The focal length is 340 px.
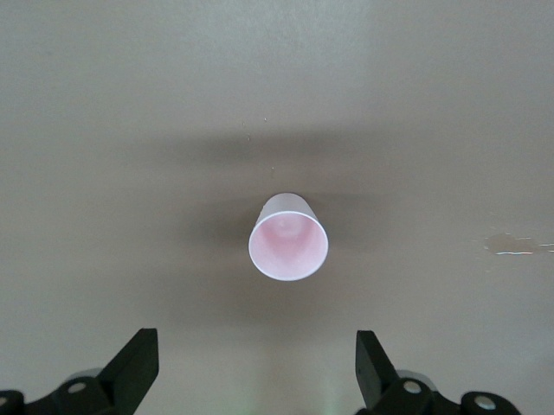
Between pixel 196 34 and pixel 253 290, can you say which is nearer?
pixel 196 34

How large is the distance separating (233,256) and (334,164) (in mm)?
167

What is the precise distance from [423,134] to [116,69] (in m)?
0.33

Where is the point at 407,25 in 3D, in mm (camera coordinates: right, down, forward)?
(124, -181, 324)

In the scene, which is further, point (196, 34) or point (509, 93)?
point (509, 93)

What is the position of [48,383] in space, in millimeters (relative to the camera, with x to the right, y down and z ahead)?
(-343, 256, 494)

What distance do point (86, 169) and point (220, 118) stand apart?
16.3 cm

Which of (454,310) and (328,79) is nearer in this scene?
(328,79)

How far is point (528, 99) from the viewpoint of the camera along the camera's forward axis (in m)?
0.35

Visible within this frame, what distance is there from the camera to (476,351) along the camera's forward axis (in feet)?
1.60

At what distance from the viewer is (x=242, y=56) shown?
0.33 meters

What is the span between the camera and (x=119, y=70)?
0.33 m

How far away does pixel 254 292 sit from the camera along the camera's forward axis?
1.443 feet

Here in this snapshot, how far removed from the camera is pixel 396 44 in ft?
1.08

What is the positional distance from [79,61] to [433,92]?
0.36 meters

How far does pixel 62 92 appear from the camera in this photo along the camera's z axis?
341mm

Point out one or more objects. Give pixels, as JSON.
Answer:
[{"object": "cup", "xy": [288, 236]}]

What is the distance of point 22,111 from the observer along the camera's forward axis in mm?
347
